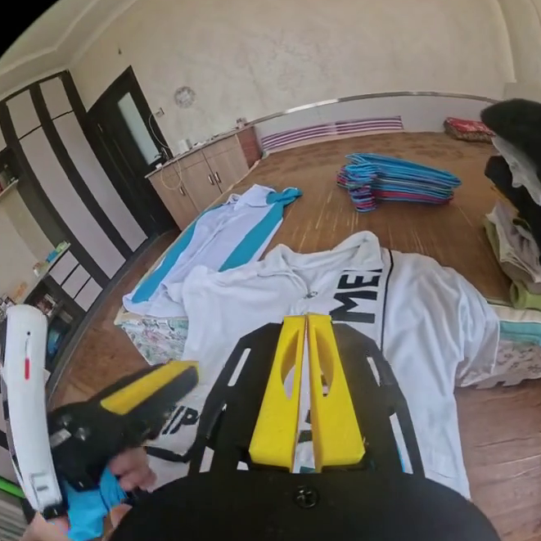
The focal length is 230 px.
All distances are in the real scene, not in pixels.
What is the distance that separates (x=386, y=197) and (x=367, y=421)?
1064 millimetres

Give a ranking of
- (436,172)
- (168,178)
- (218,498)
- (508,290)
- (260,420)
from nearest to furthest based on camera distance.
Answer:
(218,498) < (260,420) < (508,290) < (436,172) < (168,178)

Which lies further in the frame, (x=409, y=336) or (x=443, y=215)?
(x=443, y=215)

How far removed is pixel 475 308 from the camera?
38.9 cm

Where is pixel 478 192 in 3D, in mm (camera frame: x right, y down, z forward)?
(984, -450, 808)

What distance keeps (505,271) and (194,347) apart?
94.7cm

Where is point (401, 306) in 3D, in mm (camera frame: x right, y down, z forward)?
(308, 76, 476)

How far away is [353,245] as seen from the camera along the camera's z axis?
67.4cm

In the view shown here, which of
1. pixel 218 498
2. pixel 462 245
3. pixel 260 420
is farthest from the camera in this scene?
pixel 462 245

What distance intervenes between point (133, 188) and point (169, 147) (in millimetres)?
1111

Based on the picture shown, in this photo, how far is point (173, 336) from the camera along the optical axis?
88.2cm

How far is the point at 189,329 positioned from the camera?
2.239 feet

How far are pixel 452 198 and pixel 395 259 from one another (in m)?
0.533

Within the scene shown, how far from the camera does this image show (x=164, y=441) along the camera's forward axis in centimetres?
32.8

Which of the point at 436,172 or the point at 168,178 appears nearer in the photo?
the point at 436,172

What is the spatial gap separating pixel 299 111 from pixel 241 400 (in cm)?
310.8

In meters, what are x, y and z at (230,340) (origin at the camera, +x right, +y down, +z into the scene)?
(-0.111, 0.184, 0.593)

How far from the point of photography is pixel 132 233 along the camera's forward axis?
3.877 meters

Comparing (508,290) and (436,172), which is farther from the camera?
(436,172)

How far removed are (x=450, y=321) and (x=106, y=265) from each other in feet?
14.299

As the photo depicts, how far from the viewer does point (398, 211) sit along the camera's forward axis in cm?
83.7

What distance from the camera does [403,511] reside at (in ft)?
0.084

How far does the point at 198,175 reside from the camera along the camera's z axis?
2791 mm
